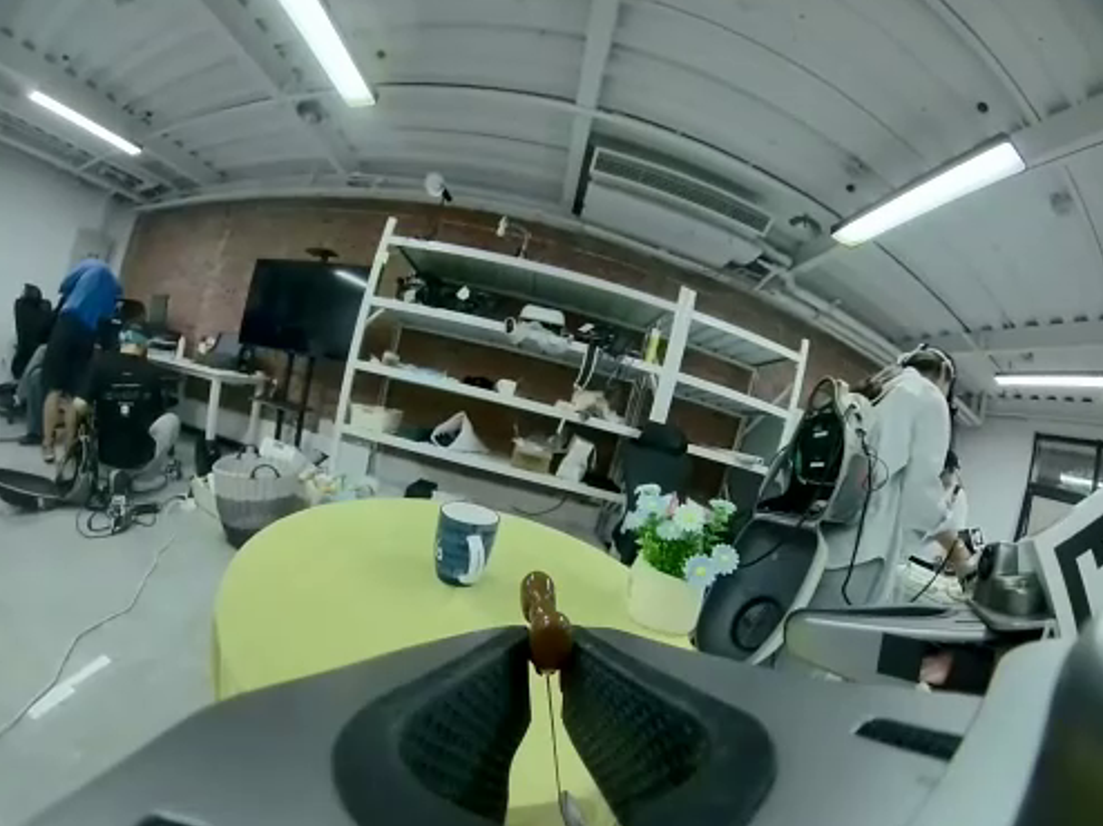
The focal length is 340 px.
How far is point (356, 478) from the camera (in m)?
2.34
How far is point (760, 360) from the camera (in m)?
2.67
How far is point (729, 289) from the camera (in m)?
2.91
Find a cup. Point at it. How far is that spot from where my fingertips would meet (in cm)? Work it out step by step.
Where the fingertips would meet: at (567, 619), depth ≈ 11.0 cm
Cup: at (467, 525), depth ≈ 40.7 cm
Ahead = object depth - fingertip depth = 40.7 - 11.0 = 29.7 cm
Right of the fingertips ≈ -10.2 cm
Down from the fingertips ≈ 2.3 cm
Distance = √(ahead² + right² + down²) = √(29.7² + (-10.2)² + 2.3²) = 31.5 cm
